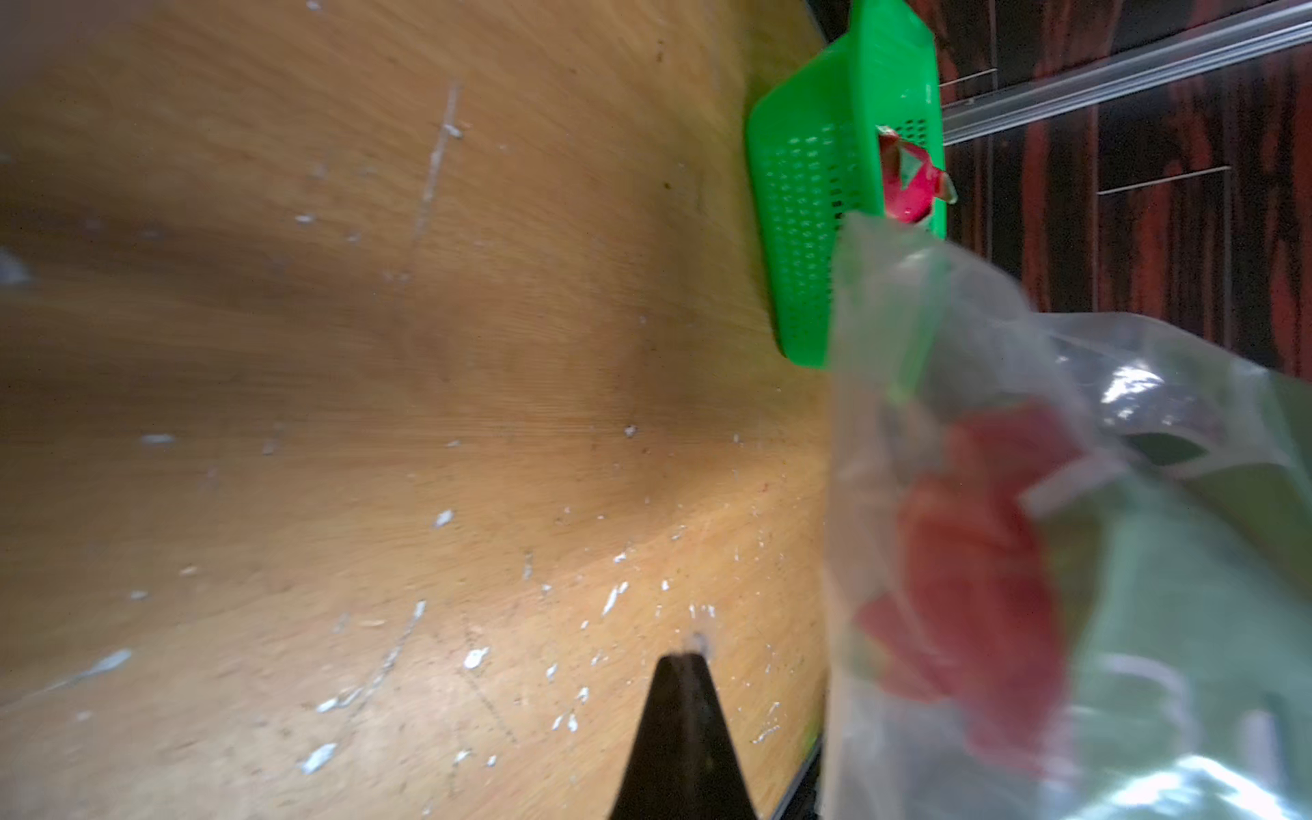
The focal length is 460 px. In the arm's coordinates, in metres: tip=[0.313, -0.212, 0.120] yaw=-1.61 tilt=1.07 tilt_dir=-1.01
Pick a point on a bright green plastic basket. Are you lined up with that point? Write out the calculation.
Bright green plastic basket: pixel (868, 83)
Where the gripper would land if lowered vertically: (410, 586)
Error right in the picture ~ 0.192 m
Error up in the picture ~ 0.236 m
Picture right, in the arm's axes = (cos(yaw), sin(yaw)) = (cos(-1.61), sin(-1.61)) = (-0.039, -0.999)
Picture up, in the arm's axes = (-sin(yaw), cos(yaw)) = (0.999, -0.039)
Move = error right * picture right + error up * picture up = 0.192 * (-0.039, -0.999) + 0.236 * (0.999, -0.039) = (0.228, -0.201) m
New position = tip + move = (0.313, -0.212) + (0.228, -0.201) = (0.541, -0.413) m
Distance to move = sqrt(0.228**2 + (-0.201)**2) = 0.304 m
Lined up (within 0.02 m)? 0.304 >= 0.02, so no
